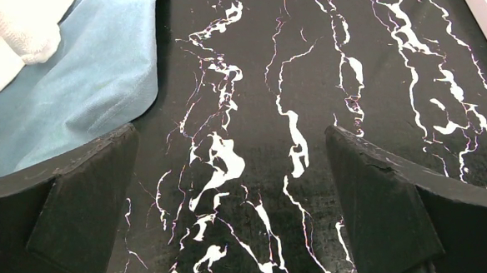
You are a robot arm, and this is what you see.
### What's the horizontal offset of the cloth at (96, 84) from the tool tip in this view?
From here, 11.1 cm left.

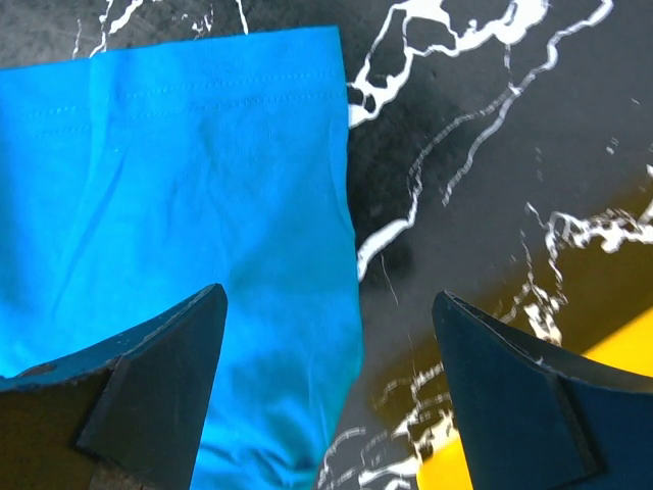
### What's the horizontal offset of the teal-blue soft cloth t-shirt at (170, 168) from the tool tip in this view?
From here, 5.5 cm left.

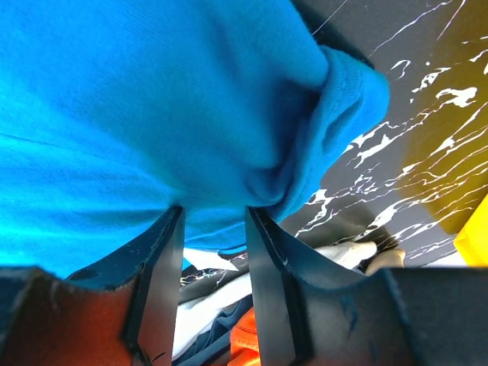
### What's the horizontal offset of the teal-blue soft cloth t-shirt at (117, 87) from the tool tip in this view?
From here, 2.7 cm left.

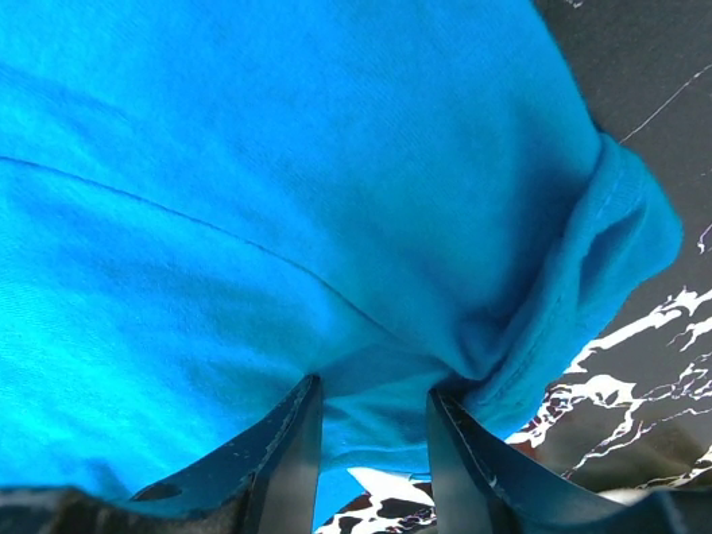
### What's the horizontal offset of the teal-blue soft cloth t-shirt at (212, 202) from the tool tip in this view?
From here, 3.1 cm left.

